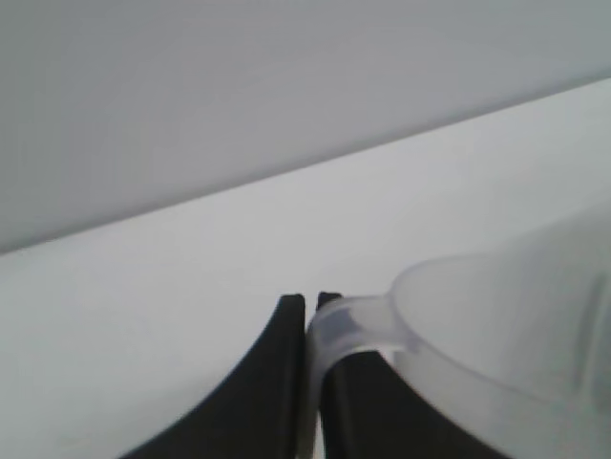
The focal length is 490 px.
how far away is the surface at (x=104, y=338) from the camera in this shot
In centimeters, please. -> I'd say 26.0 centimetres.
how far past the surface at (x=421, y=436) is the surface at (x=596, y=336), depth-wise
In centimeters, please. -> About 18.5 centimetres further away.
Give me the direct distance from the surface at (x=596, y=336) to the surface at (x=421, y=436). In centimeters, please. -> That's roughly 22.7 centimetres.
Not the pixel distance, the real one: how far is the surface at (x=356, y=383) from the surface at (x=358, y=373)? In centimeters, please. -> Approximately 0.3 centimetres.
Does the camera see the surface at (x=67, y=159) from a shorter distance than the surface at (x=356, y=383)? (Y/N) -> N
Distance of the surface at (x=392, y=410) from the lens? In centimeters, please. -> The surface at (x=392, y=410) sits about 7.2 centimetres away.
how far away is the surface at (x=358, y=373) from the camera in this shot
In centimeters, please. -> 8.3 centimetres.
